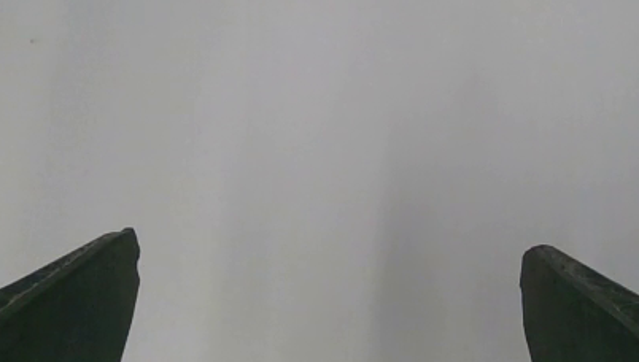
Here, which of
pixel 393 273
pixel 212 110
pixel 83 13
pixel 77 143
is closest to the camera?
pixel 393 273

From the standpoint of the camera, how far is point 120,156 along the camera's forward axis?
0.371 metres

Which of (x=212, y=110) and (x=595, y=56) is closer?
(x=595, y=56)

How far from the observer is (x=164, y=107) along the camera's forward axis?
1.213ft

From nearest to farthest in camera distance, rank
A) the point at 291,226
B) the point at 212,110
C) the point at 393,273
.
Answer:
the point at 393,273 < the point at 291,226 < the point at 212,110

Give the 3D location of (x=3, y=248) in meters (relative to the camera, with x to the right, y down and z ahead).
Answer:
(-0.174, 0.037, 0.383)

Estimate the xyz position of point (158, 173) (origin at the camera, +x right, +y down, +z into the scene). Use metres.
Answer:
(-0.083, -0.004, 0.357)

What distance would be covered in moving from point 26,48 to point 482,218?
0.305m

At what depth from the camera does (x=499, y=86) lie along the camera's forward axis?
0.981ft

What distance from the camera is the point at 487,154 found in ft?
0.955

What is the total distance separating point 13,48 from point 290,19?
0.193 m

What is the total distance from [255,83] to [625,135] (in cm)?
17.7

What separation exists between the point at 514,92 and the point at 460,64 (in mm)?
29

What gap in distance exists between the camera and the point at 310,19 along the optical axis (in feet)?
1.148

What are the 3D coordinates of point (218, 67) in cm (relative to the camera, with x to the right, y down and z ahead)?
(-5.3, -6.0, 36.4)

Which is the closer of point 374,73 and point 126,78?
point 374,73

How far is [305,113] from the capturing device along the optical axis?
333mm

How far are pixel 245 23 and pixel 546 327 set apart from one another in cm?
27.3

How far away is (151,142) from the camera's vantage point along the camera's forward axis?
0.365 metres

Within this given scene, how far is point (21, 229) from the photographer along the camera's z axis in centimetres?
38.2

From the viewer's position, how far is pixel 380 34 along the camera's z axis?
0.331 m

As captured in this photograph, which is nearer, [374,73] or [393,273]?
[393,273]

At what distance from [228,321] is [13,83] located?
22.0cm
